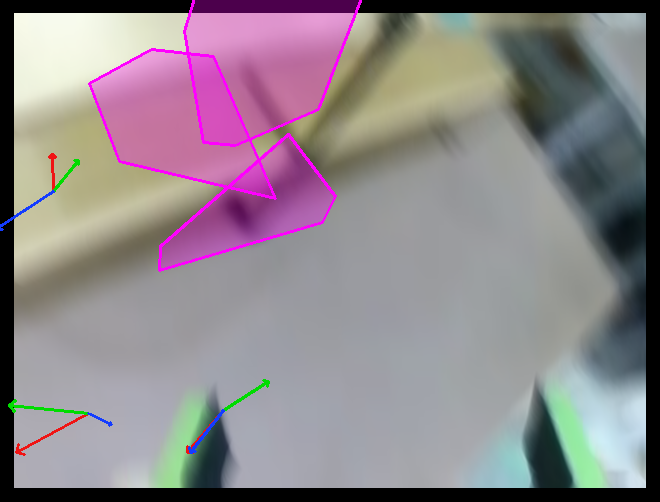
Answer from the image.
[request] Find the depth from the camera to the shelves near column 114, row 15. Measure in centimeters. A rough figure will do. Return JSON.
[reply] {"result_cm": 28}
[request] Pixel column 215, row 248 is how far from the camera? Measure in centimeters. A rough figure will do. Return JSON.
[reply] {"result_cm": 63}
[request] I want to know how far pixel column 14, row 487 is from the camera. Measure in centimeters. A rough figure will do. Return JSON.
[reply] {"result_cm": 43}
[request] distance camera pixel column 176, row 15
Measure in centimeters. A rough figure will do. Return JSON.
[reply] {"result_cm": 30}
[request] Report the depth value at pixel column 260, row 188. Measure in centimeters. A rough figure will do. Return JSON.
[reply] {"result_cm": 69}
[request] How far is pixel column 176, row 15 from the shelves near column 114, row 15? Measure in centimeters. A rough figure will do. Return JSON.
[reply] {"result_cm": 4}
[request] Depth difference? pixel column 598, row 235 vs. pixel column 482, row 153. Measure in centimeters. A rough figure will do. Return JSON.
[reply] {"result_cm": 122}
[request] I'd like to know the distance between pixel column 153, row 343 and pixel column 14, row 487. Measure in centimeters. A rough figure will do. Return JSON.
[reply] {"result_cm": 21}
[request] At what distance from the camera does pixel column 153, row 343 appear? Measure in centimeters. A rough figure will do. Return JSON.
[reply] {"result_cm": 55}
